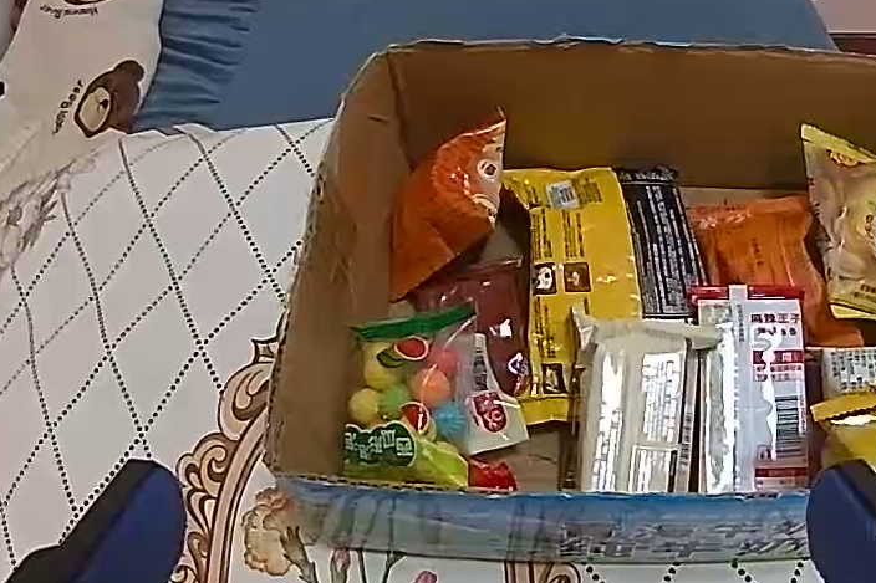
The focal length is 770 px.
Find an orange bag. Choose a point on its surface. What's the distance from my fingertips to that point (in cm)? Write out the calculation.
Where the fingertips would meet: pixel (502, 447), depth: about 13.1 cm
Orange bag: pixel (442, 206), depth: about 39.7 cm
Forward = object depth - fingertip depth = 39.7 - 13.1 = 26.6 cm
Right of the fingertips: about -3.2 cm
Down from the fingertips: about -5.5 cm
Straight-line distance = sqrt(forward^2 + right^2 + down^2) = sqrt(26.6^2 + (-3.2)^2 + (-5.5)^2) = 27.4 cm
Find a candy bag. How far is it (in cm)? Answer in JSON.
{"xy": [406, 392], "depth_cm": 34.2}
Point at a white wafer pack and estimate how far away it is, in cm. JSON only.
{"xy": [631, 405], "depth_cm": 33.2}
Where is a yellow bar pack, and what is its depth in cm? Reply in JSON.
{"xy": [574, 254], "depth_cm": 40.0}
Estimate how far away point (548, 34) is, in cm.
126.1
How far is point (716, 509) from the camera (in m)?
0.251
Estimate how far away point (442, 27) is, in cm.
129.0
